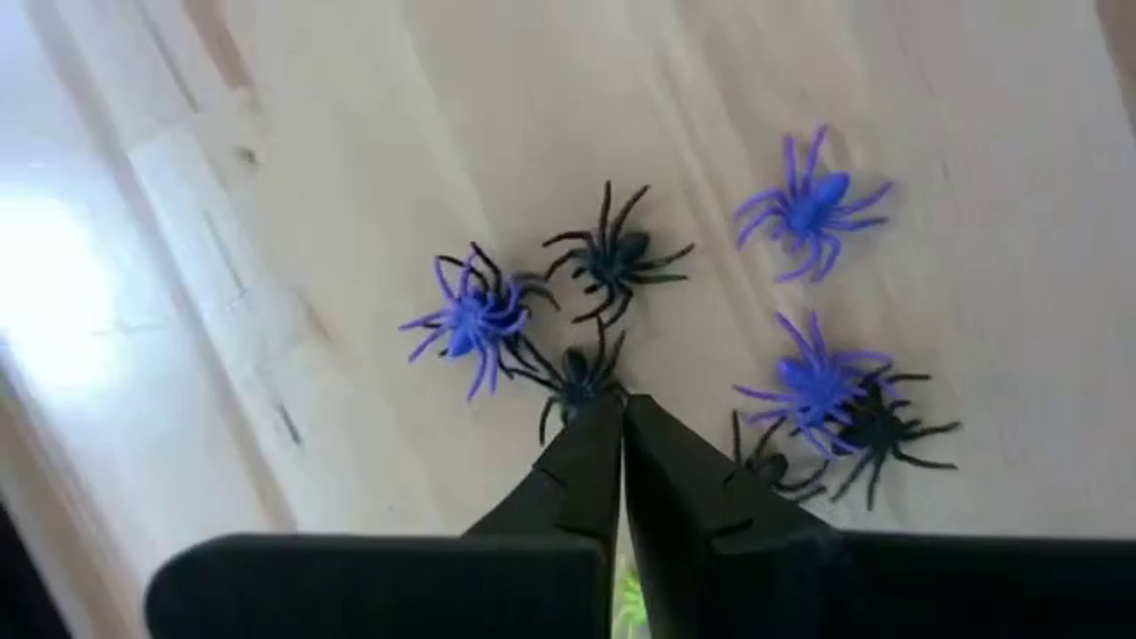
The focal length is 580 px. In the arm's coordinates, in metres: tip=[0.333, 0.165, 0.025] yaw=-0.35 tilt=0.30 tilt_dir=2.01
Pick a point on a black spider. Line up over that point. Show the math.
Black spider: at (572, 377)
Where the gripper would land: (642, 384)
Gap right in the image ≈ -0.017 m
Gap up in the image ≈ 0.001 m
Image right, in the arm's axes = (cos(yaw), sin(yaw)) = (cos(-0.35), sin(-0.35)) = (0.939, -0.343)
Image up, in the arm's axes = (-sin(yaw), cos(yaw)) = (0.343, 0.939)
Move = gap right × image right + gap up × image up = -0.017 × (0.939, -0.343) + 0.001 × (0.343, 0.939) = (-0.016, 0.007) m
Target = tip + move = (0.333, 0.165) + (-0.016, 0.007) = (0.317, 0.172) m
Length of the move = √((-0.016)² + 0.007²) = 0.017 m
Lined up before moving (within 0.02 m)? 0.017 < 0.02, so yes
